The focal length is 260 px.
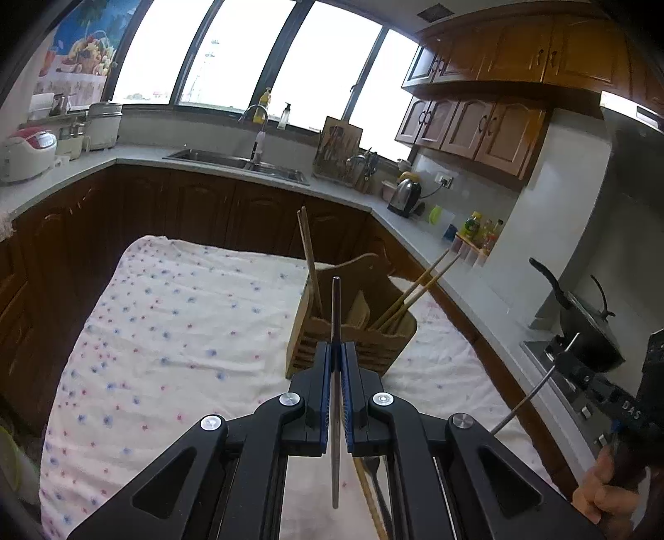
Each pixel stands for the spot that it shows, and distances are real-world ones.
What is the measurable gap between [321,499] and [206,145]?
6.130 ft

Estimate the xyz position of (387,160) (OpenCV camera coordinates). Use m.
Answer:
(0.411, -0.984, 1.848)

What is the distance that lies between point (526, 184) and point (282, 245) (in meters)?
1.234

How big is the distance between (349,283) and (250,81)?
1850 millimetres

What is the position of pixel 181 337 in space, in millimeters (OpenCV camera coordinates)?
(-228, 78, 323)

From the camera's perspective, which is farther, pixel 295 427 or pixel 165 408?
pixel 165 408

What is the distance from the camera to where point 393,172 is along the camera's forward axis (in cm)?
184.5

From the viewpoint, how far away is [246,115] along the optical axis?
4.408 ft

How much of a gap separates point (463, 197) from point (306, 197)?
3.232ft

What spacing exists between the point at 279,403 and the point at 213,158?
1.621m

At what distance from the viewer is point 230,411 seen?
0.870 ft

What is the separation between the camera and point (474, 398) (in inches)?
16.70

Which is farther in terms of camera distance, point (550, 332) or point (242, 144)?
point (242, 144)

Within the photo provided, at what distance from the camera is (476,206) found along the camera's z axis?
1.314m

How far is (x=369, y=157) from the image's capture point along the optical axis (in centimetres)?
155.8

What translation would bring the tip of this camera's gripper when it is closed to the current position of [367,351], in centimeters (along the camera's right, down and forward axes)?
(4.2, 5.4, 20.0)

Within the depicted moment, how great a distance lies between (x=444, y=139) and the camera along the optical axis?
120.5cm

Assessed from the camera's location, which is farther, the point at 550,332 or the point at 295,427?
the point at 550,332

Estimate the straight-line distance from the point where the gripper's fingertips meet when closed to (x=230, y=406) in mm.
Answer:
224

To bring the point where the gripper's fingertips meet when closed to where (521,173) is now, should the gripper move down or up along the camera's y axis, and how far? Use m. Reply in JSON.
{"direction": "up", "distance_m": 0.484}

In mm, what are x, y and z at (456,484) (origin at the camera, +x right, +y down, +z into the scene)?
(32, 54, 47)

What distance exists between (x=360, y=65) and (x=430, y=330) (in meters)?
1.972

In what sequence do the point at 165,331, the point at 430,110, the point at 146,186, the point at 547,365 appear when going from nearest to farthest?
the point at 165,331 < the point at 547,365 < the point at 146,186 < the point at 430,110

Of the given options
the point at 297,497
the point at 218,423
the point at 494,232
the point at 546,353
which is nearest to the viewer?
the point at 218,423

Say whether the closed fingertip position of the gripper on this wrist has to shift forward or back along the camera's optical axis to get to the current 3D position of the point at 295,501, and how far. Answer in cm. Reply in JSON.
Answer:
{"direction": "forward", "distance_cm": 6.7}

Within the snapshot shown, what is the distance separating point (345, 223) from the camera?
4.488 ft

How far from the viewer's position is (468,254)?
109.6 centimetres
